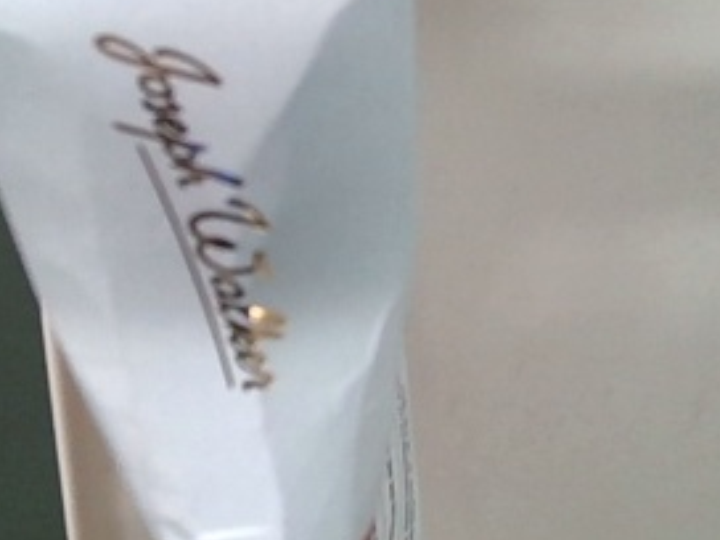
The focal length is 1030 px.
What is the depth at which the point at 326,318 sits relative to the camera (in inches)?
3.86

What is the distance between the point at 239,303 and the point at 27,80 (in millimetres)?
27

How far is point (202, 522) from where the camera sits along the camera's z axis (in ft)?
0.336

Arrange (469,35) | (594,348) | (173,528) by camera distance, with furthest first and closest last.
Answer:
(594,348)
(469,35)
(173,528)

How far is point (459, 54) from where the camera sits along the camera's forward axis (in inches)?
8.44

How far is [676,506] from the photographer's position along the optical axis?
0.266 meters

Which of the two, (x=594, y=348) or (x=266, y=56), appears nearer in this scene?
(x=266, y=56)

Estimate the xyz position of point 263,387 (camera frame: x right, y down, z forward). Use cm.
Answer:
(-0.9, 1.1, 9.8)

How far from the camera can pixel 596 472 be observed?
26.0 cm

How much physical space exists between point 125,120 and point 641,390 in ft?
0.629

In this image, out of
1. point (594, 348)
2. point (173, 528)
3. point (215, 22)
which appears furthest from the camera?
point (594, 348)

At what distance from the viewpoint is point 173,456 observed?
100 millimetres

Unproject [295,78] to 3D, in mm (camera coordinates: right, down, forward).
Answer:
(-5, -16, 85)

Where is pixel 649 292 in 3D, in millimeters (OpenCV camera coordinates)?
(68, 5, 240)

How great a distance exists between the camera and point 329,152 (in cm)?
9.0

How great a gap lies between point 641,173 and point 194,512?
0.508ft

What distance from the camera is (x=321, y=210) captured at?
0.304 ft

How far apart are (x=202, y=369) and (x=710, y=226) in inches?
6.60

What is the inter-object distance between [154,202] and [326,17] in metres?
0.022

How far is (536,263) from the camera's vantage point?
9.28 inches

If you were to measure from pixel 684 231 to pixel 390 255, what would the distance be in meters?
0.152

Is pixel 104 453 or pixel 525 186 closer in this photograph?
pixel 525 186
